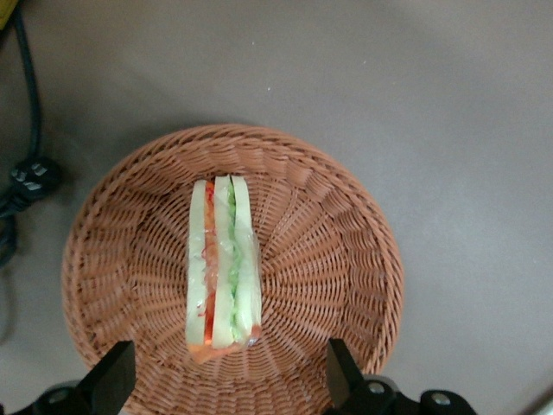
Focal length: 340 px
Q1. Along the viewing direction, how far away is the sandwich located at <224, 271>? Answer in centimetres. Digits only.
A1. 23.6

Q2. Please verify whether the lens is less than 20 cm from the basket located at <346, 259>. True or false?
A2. false

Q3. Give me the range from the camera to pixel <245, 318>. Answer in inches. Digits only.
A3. 8.7

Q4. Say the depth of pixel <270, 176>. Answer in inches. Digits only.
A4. 12.2

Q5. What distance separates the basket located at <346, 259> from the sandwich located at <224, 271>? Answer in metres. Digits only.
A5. 0.135

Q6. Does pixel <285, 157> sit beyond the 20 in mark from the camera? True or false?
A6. false

